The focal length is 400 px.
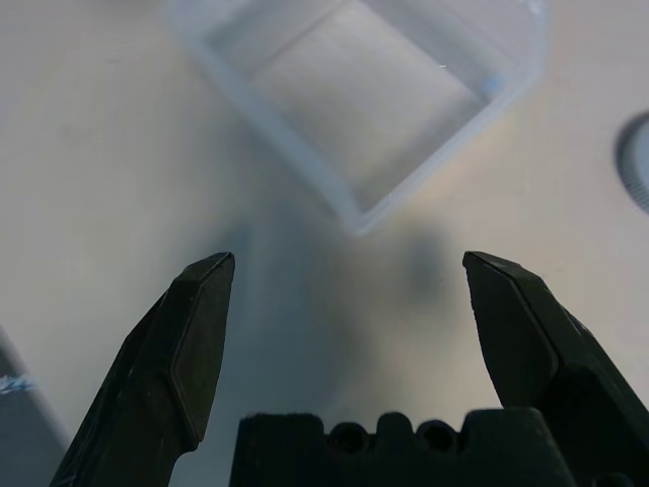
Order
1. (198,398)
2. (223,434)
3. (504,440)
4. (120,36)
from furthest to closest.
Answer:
(120,36) > (223,434) > (198,398) > (504,440)

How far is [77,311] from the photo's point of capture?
153mm

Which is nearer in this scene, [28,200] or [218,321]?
[218,321]

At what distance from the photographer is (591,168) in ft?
0.51

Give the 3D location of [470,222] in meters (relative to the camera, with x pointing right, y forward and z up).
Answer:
(0.058, 0.154, 0.008)

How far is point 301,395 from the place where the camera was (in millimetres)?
139

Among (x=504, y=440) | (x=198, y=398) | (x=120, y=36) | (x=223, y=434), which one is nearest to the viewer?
(x=504, y=440)

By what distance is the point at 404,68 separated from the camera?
0.18m

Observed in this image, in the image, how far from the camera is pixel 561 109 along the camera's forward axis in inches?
6.51

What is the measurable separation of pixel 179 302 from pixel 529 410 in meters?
0.07

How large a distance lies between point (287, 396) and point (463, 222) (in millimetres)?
92

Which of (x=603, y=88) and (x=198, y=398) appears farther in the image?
(x=603, y=88)

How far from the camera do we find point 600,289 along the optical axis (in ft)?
0.47

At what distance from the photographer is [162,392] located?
7.7 centimetres

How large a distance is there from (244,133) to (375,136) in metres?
0.06

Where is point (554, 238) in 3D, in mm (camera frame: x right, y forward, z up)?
(88, 149, 1)

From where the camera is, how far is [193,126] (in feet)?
0.57

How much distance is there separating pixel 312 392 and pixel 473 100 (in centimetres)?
13.4

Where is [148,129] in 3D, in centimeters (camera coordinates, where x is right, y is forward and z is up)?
(-7.6, 17.6, 5.0)

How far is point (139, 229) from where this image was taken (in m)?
0.16

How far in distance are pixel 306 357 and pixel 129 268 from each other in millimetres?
79

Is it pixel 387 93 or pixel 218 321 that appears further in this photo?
pixel 387 93

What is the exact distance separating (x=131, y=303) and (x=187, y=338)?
8.2 cm
